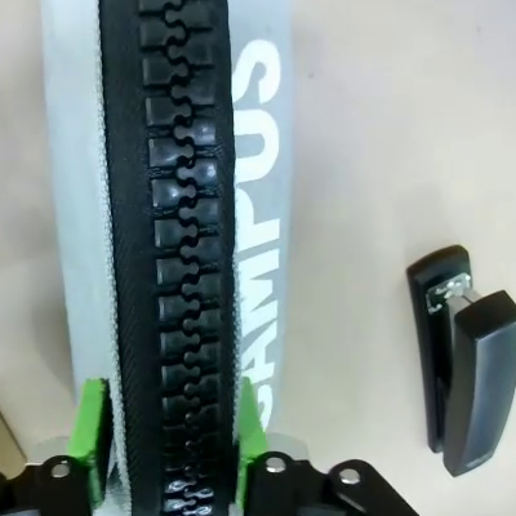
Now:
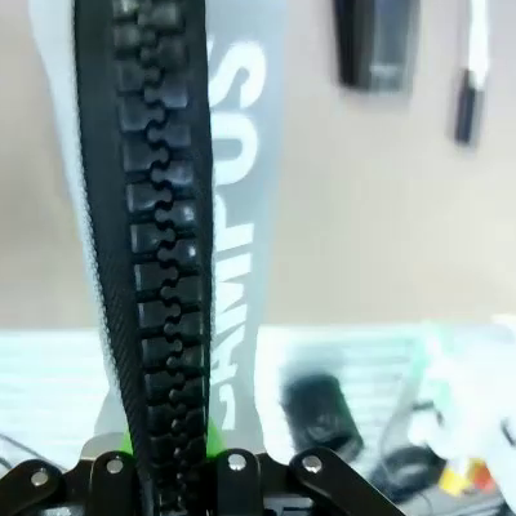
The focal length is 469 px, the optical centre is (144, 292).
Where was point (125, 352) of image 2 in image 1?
on the gripper
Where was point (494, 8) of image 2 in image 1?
out of view
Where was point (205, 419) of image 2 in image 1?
on the gripper
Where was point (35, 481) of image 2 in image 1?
on the gripper
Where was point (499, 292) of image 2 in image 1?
out of view
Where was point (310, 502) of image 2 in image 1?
on the gripper
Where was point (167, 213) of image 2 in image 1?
moved
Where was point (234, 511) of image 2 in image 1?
on the gripper
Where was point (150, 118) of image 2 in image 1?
moved
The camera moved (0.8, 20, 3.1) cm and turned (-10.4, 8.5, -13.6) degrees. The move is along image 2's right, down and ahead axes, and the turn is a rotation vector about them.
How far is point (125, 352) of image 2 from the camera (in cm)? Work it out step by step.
Match in image 1: it moves with the camera, so can't triangulate
Depth by eye: about 9.4 cm
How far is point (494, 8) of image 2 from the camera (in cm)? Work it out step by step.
Match in image 1: out of view, so can't triangulate
Depth by eye: about 19.4 cm
